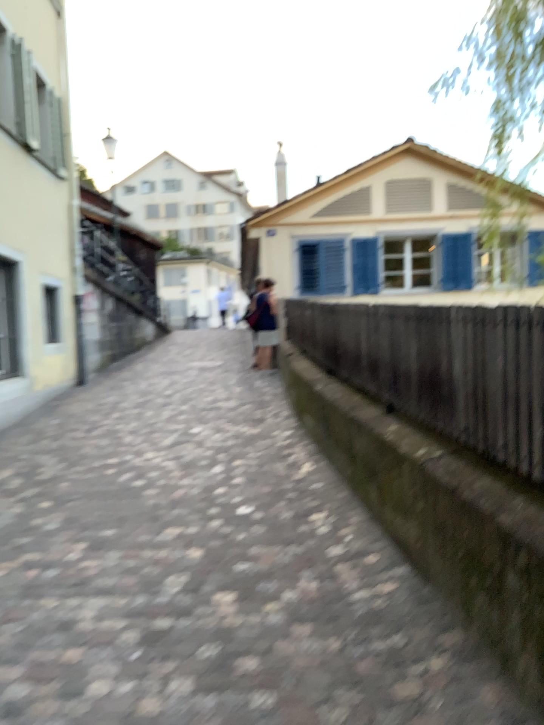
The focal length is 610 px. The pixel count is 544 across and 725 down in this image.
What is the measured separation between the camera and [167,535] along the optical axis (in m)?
3.46

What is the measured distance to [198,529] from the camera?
3.54 m

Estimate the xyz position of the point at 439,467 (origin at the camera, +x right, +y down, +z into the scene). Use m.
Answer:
(0.72, 0.48, 2.60)

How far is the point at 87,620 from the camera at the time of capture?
2.57 m

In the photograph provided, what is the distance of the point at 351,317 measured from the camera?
4391 mm

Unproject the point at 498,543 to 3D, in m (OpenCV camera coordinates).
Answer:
(0.78, 0.65, 2.10)

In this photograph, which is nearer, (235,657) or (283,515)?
(235,657)

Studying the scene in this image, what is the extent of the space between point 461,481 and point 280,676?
99cm

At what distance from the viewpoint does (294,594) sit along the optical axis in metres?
2.79

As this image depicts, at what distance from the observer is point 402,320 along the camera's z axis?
3297 mm

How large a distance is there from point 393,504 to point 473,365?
42.4 inches

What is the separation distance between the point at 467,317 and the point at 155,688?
1.82 meters

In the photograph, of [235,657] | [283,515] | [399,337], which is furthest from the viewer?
[283,515]

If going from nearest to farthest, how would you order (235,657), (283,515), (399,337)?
(235,657) < (399,337) < (283,515)

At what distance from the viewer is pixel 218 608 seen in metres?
2.67

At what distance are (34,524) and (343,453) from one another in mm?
2135

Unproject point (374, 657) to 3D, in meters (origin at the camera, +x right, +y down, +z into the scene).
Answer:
(0.39, 1.14, 2.30)

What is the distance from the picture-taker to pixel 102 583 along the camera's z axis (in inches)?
114

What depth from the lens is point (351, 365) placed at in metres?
4.60

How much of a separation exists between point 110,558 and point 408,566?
151 cm

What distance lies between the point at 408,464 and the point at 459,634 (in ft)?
2.67

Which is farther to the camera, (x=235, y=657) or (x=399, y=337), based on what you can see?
(x=399, y=337)
